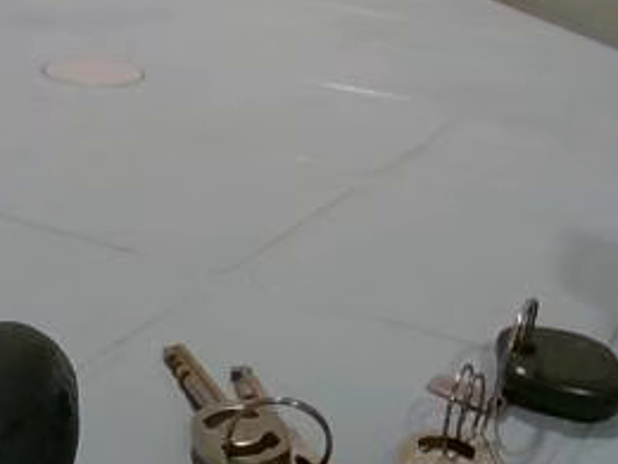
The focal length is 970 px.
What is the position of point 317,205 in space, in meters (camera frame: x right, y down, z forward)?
(0.004, -0.010, 0.360)

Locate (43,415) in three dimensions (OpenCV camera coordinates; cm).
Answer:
(-2.5, 1.7, 9.0)

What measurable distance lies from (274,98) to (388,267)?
18.7cm

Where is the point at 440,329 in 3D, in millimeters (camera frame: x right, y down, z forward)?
(39, 28, 279)

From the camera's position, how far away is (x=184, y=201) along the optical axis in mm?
346

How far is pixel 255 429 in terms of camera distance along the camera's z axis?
21.5cm

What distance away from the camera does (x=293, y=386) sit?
242mm

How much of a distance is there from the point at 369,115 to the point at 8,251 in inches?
8.94

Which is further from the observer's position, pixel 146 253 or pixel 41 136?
pixel 41 136

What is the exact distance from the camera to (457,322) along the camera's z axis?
11.23 inches

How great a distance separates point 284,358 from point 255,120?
209 mm

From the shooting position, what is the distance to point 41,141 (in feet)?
1.262

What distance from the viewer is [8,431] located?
0.080m

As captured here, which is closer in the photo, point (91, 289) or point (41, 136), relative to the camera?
point (91, 289)

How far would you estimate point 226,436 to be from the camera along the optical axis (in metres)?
0.211

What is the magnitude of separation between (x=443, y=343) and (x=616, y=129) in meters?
0.273

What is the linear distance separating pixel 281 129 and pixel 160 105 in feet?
0.192

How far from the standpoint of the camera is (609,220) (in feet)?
1.241

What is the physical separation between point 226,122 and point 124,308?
18.2 centimetres

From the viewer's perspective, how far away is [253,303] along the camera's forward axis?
282 mm
